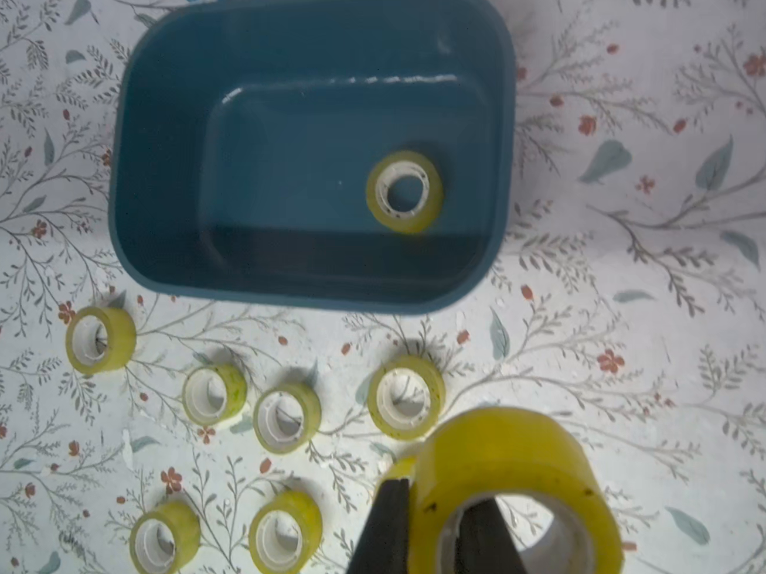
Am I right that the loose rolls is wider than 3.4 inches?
No

